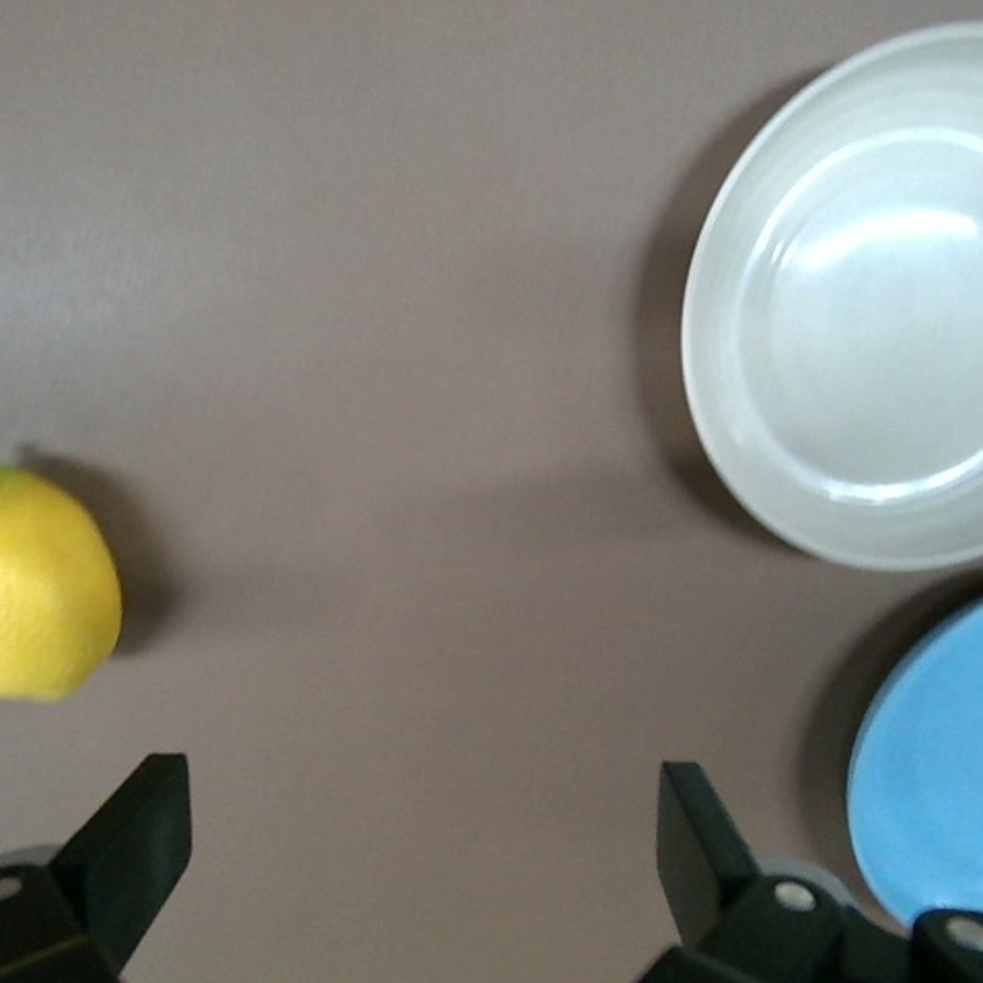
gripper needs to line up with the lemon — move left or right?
left
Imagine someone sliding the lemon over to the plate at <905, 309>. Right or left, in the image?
right
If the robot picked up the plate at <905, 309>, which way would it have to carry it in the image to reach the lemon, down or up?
down
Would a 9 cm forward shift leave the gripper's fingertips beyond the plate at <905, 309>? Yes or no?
No.
